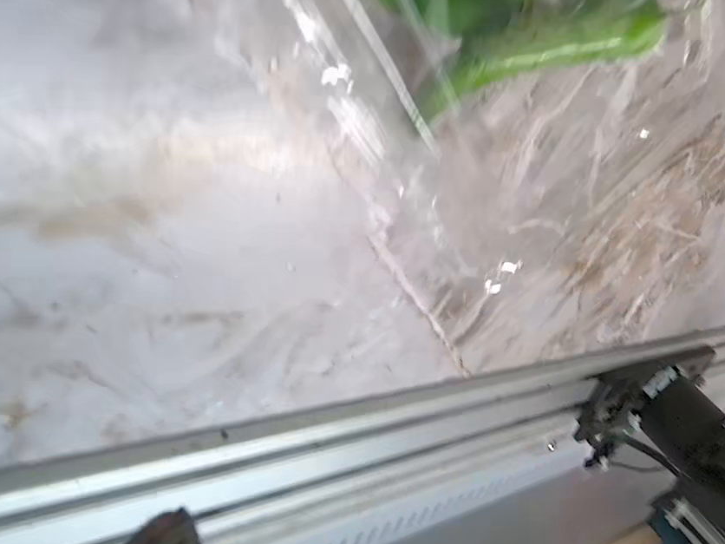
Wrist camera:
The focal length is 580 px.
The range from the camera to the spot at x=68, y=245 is 0.197 m.
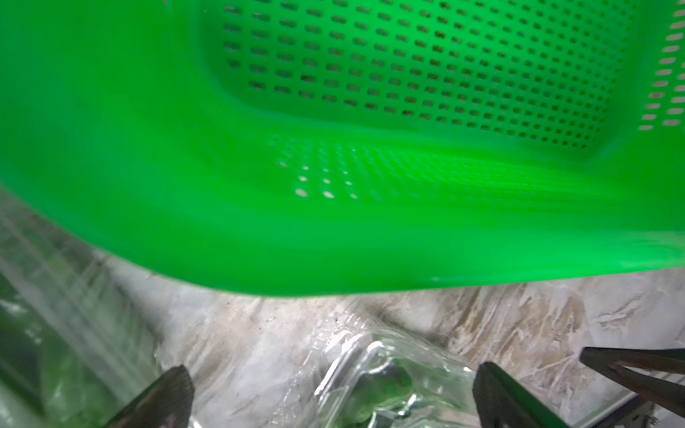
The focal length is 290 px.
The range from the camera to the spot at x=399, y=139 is 0.166 m.
